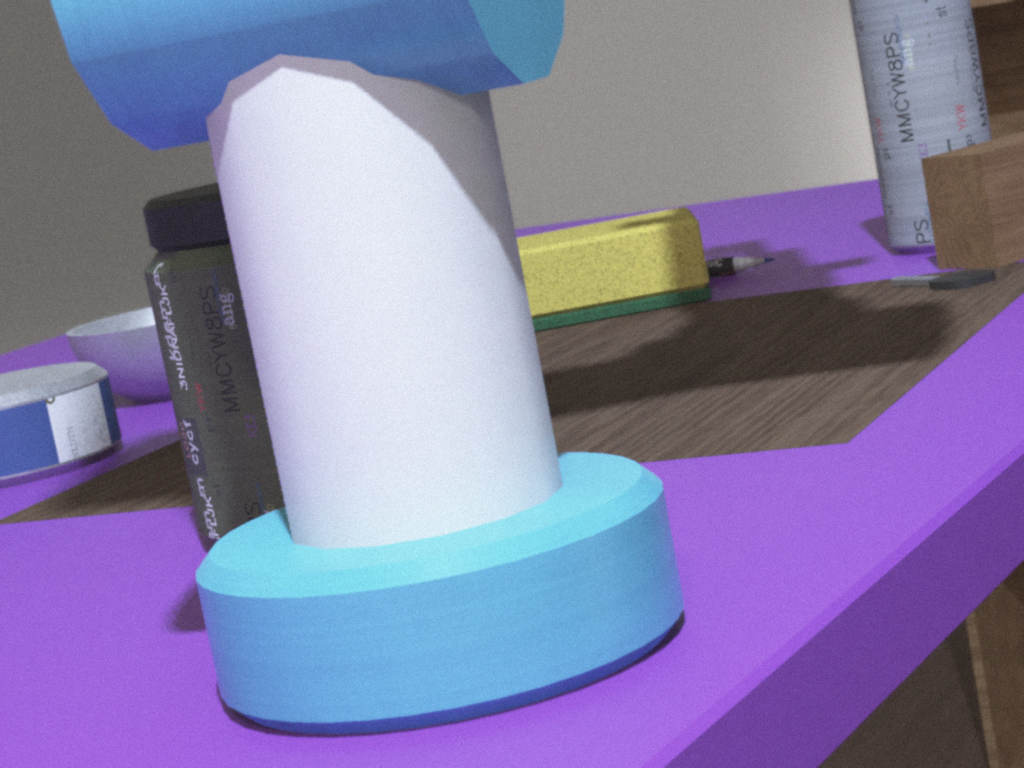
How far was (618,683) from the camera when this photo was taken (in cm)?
48.6

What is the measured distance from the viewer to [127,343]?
1026 millimetres

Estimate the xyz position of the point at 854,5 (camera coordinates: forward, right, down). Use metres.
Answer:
(1.055, 0.154, -0.170)

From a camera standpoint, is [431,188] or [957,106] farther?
[957,106]

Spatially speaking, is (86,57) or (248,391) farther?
(248,391)

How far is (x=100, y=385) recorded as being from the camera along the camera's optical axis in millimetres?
916

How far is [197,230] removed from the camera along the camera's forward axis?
0.662 meters

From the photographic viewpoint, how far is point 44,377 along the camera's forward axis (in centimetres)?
92.1

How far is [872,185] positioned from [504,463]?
952 millimetres

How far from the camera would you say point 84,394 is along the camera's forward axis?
2.971 feet

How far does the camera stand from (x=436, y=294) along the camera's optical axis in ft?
1.604

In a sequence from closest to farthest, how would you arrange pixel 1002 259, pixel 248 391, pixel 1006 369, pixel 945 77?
1. pixel 248 391
2. pixel 1006 369
3. pixel 1002 259
4. pixel 945 77

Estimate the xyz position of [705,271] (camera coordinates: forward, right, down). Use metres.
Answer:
(1.039, 0.086, -0.050)

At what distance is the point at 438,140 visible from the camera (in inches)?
19.20

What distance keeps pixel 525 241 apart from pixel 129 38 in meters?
0.600

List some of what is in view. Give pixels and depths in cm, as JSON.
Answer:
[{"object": "sponge", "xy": [614, 269], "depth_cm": 103.8}]

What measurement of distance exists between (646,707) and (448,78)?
135 mm

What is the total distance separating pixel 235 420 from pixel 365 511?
18.0 centimetres
